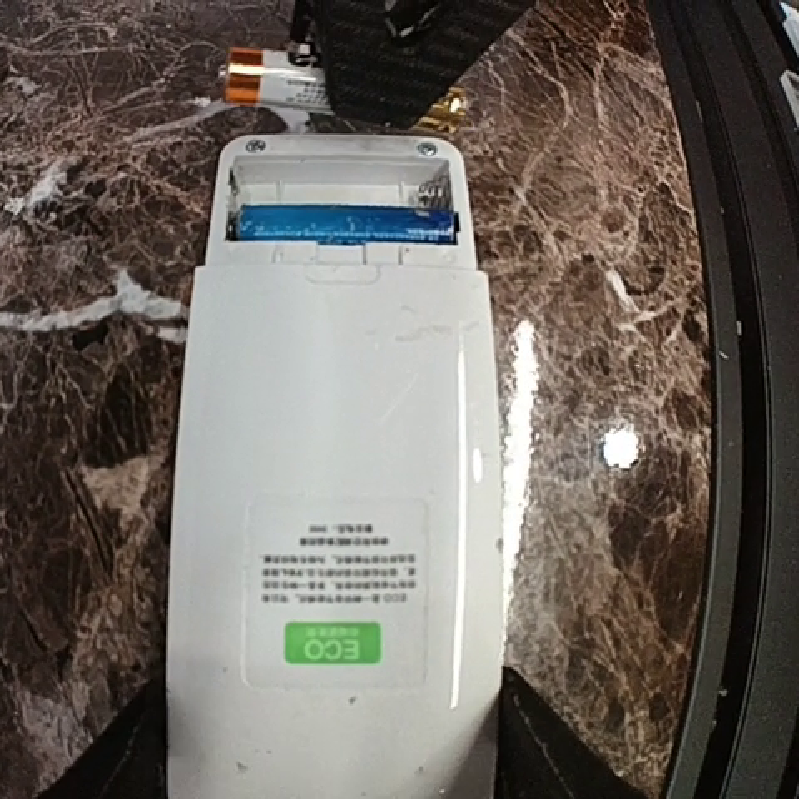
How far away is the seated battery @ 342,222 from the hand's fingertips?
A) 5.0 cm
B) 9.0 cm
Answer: B
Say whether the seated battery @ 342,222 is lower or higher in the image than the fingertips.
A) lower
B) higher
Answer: B
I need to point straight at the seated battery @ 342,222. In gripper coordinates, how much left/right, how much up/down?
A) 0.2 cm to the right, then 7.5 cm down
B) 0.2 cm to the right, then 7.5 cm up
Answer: B
